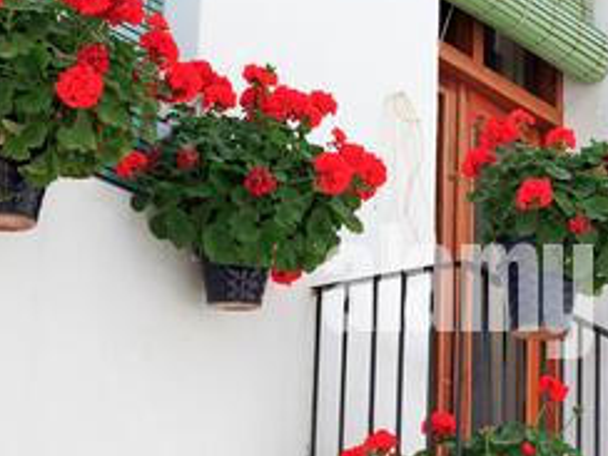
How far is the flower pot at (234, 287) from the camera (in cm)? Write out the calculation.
Endpoints: (202, 282), (268, 282)
Physical size ~ 18.4 cm
Size in pixels = 268 - 202 = 66 px
Focal length ~ 2230 px
Distance from the camera = focal length * physical size / size in pixels = 2230 * 18.4 / 66 = 621.7 cm
